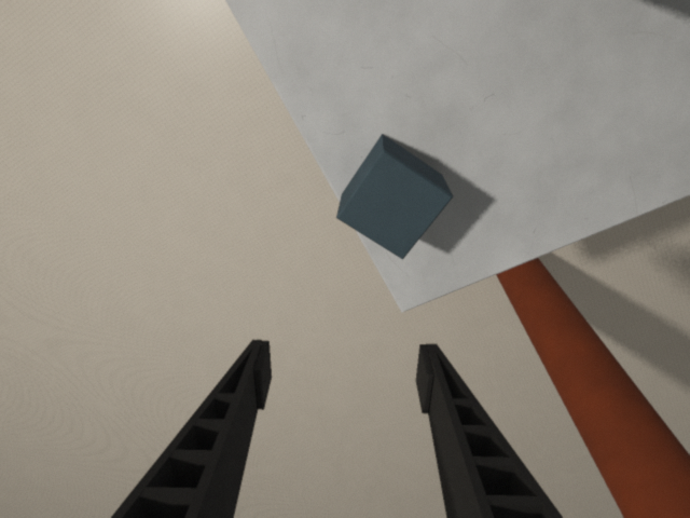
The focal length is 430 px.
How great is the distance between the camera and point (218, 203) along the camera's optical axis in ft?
3.28

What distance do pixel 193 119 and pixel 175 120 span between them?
0.133 feet

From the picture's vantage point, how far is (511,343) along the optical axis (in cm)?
112.0

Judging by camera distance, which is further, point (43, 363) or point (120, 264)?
point (43, 363)

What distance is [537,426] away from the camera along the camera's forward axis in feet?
4.07

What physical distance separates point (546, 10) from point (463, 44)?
0.152 feet

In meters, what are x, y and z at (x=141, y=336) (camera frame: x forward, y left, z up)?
(1.186, 0.558, -0.212)

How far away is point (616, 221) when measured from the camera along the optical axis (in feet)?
0.95

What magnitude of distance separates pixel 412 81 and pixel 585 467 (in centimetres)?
144.6

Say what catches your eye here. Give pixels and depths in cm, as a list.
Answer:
- cube (394,198): 24.2 cm

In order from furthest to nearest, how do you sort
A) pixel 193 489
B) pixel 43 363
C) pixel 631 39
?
pixel 43 363 > pixel 631 39 > pixel 193 489

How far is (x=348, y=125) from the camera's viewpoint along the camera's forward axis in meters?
0.27

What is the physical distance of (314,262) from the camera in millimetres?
1052

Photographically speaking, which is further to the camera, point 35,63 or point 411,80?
point 35,63

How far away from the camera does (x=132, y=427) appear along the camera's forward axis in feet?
4.42

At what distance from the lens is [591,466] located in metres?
1.30

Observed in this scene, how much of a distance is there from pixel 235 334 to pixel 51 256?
0.50 metres

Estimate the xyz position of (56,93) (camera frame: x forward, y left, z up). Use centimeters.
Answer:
(91.4, 61.0, 35.0)
